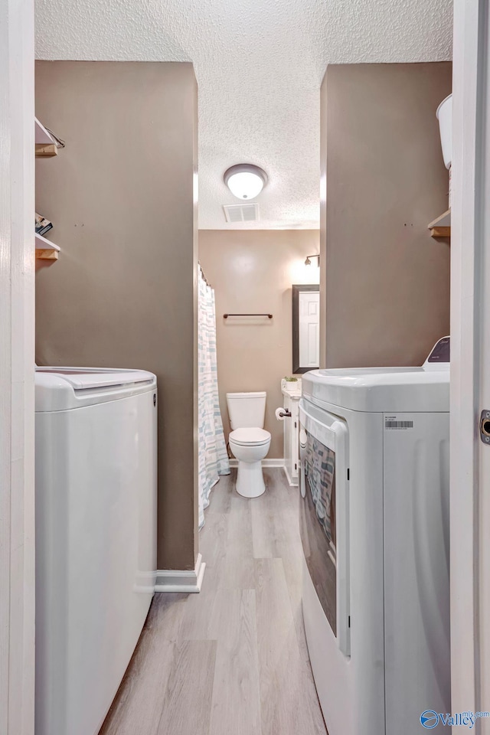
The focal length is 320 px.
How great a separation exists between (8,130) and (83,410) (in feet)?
1.78

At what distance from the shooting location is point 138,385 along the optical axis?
119 cm

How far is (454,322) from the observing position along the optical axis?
49cm

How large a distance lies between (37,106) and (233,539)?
2.48 metres

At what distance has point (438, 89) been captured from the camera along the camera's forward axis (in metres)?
1.51

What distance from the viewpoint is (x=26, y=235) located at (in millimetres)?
553

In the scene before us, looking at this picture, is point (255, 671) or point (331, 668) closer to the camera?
point (331, 668)

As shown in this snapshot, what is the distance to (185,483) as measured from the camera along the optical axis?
5.06 feet

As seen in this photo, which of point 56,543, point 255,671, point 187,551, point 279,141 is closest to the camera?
point 56,543

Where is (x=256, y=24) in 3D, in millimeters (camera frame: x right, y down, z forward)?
(50, -1456, 1348)

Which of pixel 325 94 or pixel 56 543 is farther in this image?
pixel 325 94

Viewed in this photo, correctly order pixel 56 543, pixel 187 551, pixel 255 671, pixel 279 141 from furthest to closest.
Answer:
pixel 279 141
pixel 187 551
pixel 255 671
pixel 56 543

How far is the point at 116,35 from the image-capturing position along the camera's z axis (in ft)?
4.60

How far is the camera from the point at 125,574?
1038mm

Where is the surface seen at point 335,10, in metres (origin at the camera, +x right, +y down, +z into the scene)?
(0.37, -1.47, 1.30)

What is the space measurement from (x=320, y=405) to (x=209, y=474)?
2031mm

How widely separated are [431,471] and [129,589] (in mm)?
1019

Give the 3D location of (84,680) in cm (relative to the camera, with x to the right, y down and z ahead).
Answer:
(-38, 75, 76)

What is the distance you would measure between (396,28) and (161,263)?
144 cm

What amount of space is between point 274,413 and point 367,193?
7.30 feet

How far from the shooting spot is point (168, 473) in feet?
5.05

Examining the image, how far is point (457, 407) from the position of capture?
1.56 feet

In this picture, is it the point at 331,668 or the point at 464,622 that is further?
the point at 331,668
